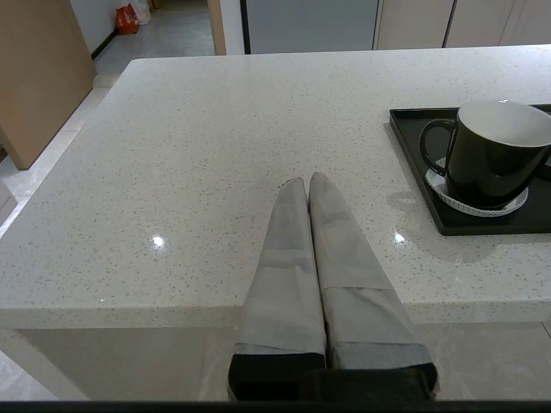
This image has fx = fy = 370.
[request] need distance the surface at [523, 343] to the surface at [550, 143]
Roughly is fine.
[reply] Estimated: 111 cm.
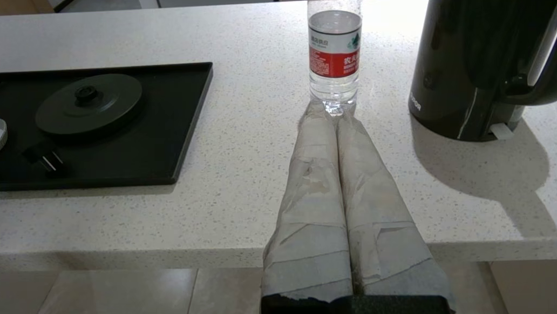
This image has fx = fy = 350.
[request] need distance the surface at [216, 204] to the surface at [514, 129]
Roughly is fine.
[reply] Estimated: 36 cm.
